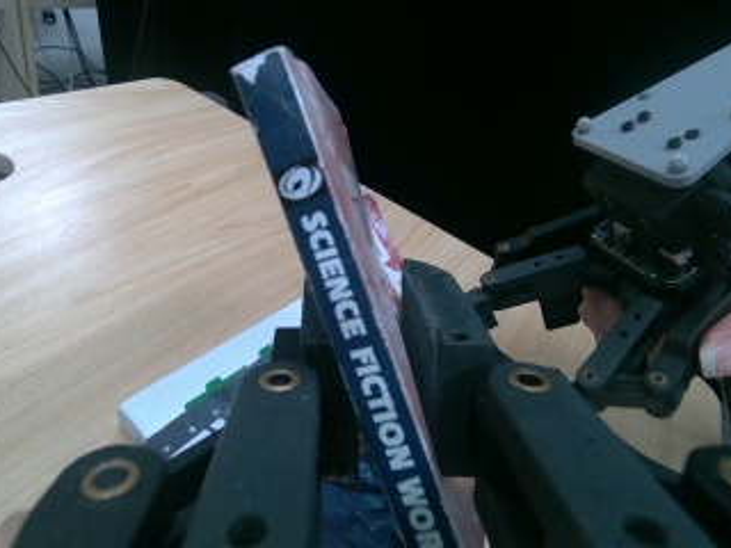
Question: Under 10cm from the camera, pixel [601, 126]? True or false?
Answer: false

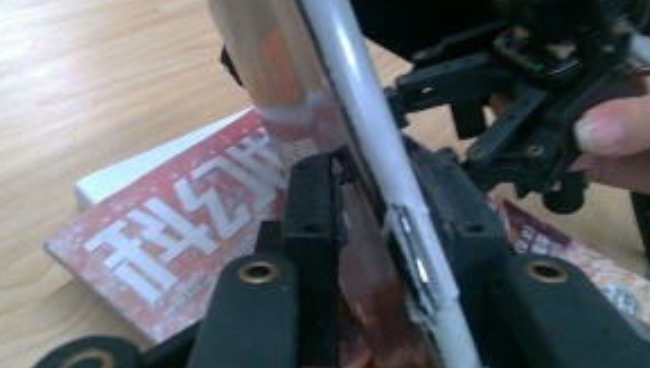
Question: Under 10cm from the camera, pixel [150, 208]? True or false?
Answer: false

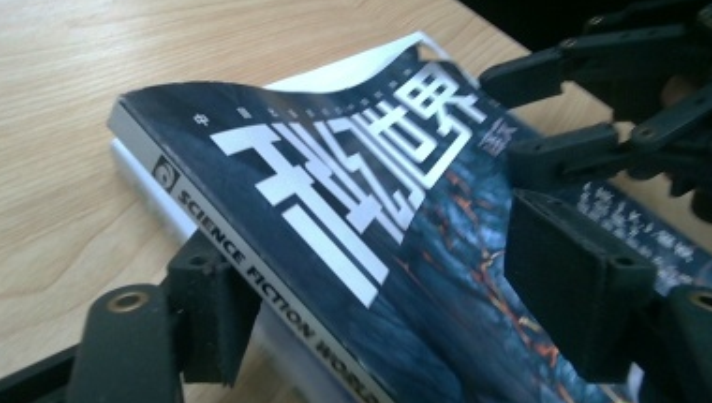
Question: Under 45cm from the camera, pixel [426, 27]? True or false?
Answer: true

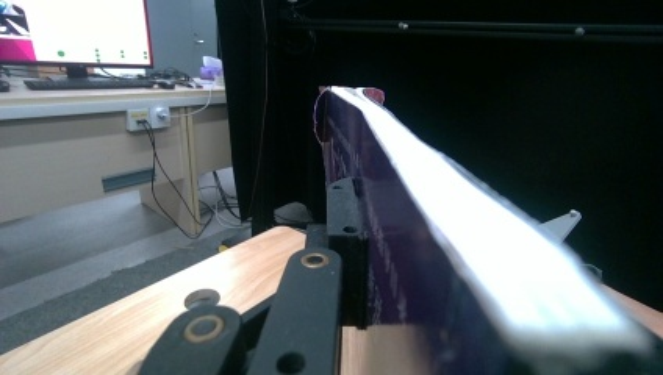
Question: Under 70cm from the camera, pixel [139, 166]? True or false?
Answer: false

